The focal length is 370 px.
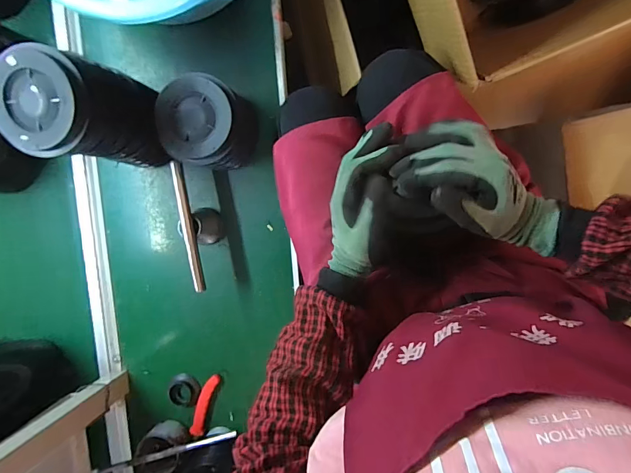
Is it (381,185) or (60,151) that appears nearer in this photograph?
(381,185)

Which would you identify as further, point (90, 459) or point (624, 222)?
point (90, 459)

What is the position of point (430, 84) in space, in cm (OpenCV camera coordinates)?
(14.7, -19.3, 46.2)

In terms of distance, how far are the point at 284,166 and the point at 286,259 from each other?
0.532ft

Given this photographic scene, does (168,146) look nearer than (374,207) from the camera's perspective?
No

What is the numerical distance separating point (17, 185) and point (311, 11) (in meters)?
0.633

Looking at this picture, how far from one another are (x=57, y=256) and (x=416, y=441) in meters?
0.820

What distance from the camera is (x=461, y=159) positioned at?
0.351 m

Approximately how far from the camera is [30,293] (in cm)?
78.3

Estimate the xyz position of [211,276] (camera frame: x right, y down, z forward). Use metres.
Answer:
(-0.178, 0.069, 0.653)

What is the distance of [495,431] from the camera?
0.659ft

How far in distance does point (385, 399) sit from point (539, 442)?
0.397 feet

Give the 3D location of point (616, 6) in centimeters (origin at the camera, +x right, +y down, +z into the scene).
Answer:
(43.6, -33.2, 51.1)

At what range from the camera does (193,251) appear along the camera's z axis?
580 millimetres

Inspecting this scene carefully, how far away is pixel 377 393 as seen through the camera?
0.306 meters

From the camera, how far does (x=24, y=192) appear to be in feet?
2.390

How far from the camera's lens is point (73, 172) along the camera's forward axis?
0.657 m

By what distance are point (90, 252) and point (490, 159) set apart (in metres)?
0.655

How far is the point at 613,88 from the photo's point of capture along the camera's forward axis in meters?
0.652

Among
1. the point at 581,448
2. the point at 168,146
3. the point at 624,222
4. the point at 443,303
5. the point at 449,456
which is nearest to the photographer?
the point at 581,448

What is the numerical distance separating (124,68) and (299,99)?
28.7 cm

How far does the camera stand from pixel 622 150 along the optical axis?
53.3 centimetres

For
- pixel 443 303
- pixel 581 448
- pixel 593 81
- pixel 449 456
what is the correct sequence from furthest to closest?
pixel 593 81 > pixel 443 303 > pixel 449 456 > pixel 581 448
